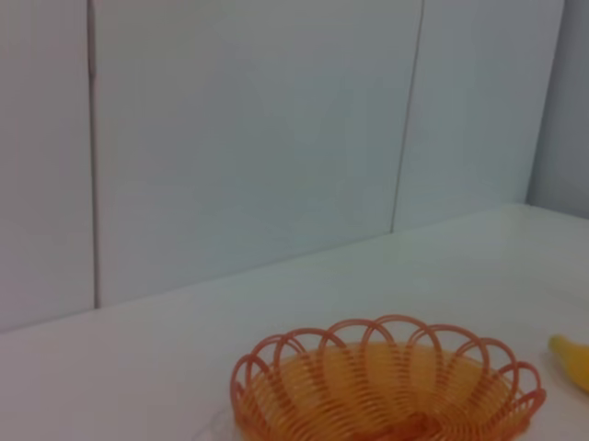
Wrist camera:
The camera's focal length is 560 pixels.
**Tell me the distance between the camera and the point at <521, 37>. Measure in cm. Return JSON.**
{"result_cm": 79.9}

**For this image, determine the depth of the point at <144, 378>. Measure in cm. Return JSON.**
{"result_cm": 36.8}

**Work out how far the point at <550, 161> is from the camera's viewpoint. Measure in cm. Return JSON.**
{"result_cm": 93.7}

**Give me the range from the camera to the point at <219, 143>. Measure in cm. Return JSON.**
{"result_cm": 49.3}

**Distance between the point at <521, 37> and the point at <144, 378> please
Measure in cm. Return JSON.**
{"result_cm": 70.5}

